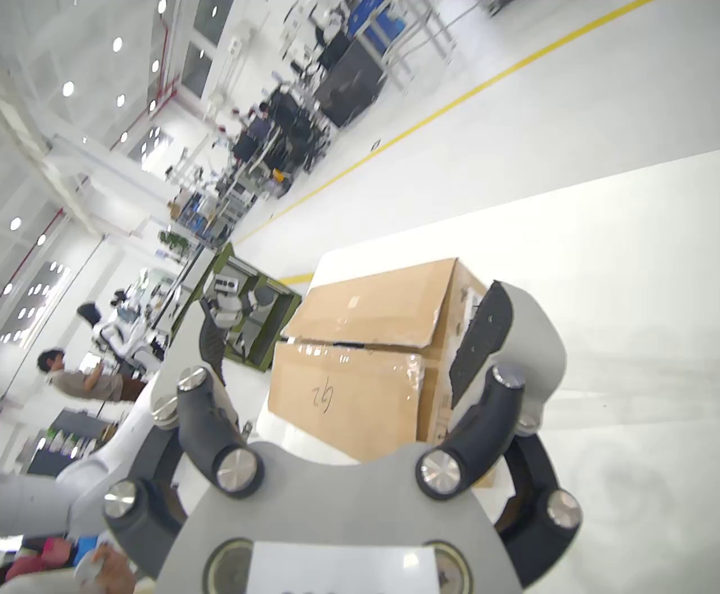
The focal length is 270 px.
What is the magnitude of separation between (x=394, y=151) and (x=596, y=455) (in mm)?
2908

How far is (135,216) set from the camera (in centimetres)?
569.6

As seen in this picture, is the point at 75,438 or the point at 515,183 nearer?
the point at 515,183

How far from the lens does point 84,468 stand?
15.00 inches

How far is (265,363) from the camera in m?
1.87

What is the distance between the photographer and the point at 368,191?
2.63m

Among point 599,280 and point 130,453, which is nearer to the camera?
point 599,280

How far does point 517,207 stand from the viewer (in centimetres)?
47.9

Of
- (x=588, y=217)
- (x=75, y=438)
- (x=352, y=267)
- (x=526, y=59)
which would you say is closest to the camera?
(x=588, y=217)

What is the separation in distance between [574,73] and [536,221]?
5.998 ft

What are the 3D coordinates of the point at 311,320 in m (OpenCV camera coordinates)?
(-0.071, 0.064, 0.510)

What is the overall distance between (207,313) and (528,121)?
206.8cm

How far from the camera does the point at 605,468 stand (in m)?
0.25

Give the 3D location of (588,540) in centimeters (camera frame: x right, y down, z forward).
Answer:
(24.3, 25.4, 22.9)

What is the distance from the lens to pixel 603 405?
10.69 inches

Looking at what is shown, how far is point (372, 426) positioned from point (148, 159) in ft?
25.66

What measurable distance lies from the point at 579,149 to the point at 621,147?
0.591 feet

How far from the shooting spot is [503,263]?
1.473 feet

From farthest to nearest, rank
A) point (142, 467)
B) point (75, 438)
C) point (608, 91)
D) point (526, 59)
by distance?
point (75, 438) → point (526, 59) → point (608, 91) → point (142, 467)

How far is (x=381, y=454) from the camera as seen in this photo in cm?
27.1

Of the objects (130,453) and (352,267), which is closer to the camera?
(130,453)

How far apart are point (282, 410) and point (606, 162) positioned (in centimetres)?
153.4

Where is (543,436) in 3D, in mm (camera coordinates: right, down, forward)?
(236, 179, 302)
